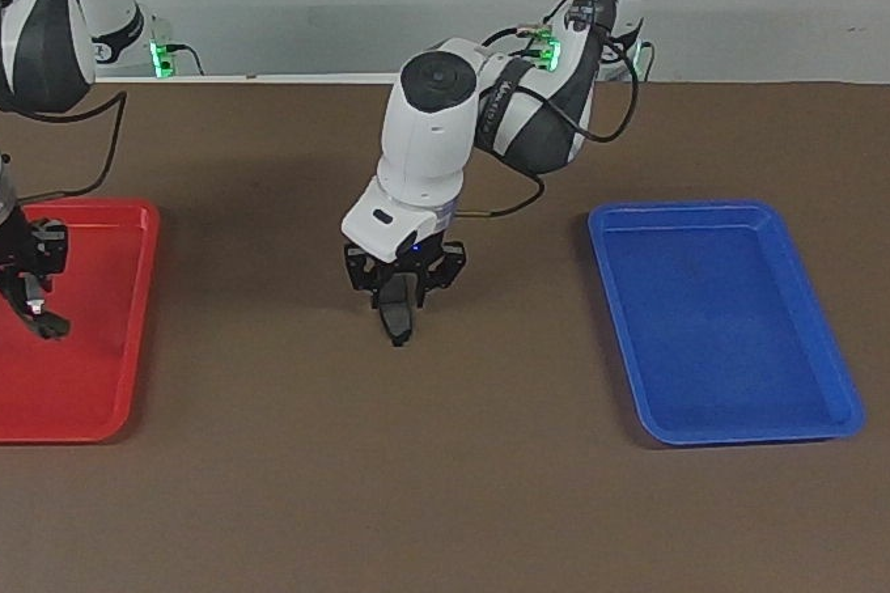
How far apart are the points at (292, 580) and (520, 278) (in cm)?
46.4
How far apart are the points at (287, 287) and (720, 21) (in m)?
1.509
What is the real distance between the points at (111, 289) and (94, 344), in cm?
7.8
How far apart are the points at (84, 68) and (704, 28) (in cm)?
174.7
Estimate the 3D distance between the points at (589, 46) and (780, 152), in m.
0.574
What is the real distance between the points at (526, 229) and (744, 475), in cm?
39.2
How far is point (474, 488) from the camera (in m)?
0.881
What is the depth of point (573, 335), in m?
0.994
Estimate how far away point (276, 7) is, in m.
1.904
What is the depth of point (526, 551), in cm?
84.4
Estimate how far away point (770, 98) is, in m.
1.241
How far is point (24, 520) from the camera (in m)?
0.852
